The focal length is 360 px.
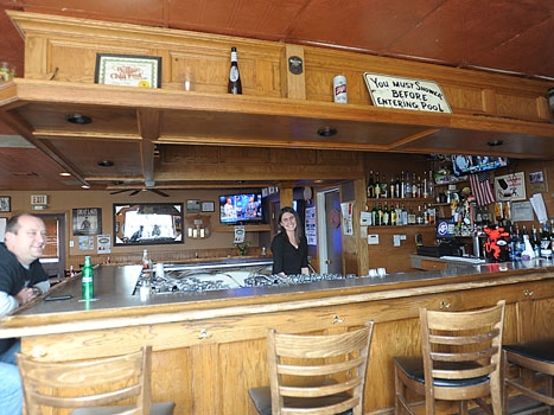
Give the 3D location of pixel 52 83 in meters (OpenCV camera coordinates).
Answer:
(-1.08, -0.60, 1.66)

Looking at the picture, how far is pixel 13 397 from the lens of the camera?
1.62 metres

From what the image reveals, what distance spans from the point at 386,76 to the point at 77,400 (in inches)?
100

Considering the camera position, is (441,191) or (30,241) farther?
(441,191)

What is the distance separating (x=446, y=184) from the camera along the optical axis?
5221mm

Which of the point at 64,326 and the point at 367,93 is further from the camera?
the point at 367,93

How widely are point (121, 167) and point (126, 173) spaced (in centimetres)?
42

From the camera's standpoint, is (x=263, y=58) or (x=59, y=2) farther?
(x=263, y=58)

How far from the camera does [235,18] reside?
1943 millimetres

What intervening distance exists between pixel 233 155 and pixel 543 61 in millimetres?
3033

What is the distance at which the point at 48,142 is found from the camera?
2.34 metres

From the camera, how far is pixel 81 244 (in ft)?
23.8

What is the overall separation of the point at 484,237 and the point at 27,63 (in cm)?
486

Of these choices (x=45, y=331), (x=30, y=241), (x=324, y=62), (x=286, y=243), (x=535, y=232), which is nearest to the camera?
(x=45, y=331)

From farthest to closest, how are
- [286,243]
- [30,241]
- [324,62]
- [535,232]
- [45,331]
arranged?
[535,232] → [286,243] → [324,62] → [30,241] → [45,331]

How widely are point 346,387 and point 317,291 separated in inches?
25.6

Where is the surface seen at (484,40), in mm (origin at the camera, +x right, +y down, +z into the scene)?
(1316, -1063, 2411)

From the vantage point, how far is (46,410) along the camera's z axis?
1.66 m

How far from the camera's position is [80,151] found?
104 inches

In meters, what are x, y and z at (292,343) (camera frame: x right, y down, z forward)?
(0.06, 0.54, 1.44)

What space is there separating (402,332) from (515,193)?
2.93 meters

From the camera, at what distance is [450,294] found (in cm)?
251

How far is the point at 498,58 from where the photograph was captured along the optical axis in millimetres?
2705
